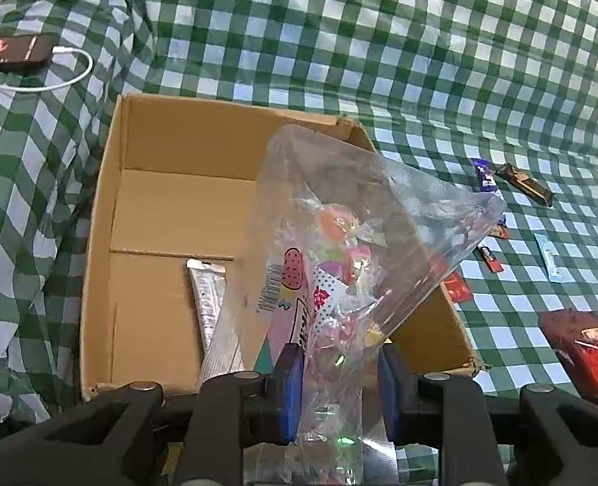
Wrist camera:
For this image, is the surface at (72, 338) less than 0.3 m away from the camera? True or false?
false
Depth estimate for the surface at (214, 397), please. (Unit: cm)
Looks like 9 cm.
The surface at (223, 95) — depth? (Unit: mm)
I'd estimate 744 mm.
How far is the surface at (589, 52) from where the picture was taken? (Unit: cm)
Maybe 80 cm.
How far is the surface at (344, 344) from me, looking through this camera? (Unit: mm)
Close to 134 mm.
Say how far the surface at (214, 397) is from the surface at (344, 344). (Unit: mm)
I get 53 mm.
